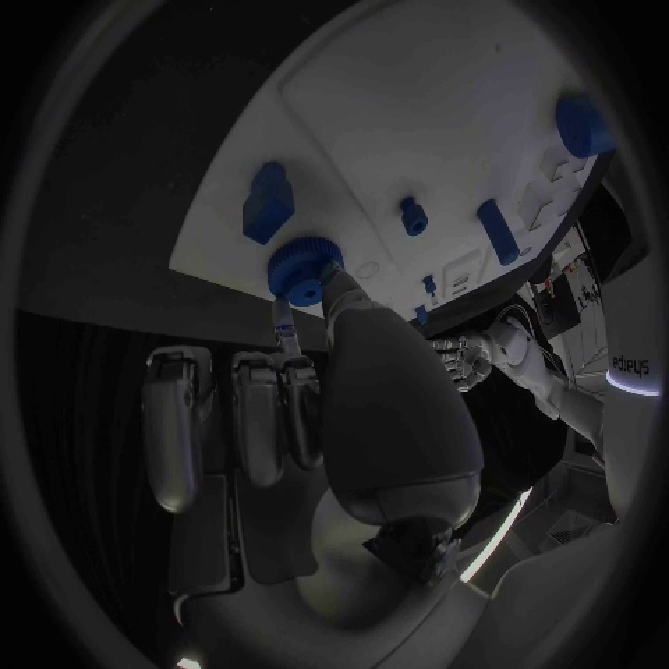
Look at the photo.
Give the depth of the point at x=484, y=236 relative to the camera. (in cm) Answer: 15.5
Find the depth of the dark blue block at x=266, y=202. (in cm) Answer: 6.5
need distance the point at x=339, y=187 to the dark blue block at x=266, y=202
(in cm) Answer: 4.7
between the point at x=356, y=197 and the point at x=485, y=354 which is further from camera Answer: point at x=485, y=354
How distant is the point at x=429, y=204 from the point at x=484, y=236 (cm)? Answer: 12.9
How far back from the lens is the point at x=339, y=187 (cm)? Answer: 9.2
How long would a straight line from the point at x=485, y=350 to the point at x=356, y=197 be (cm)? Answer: 45.3
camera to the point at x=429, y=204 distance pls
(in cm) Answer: 9.4
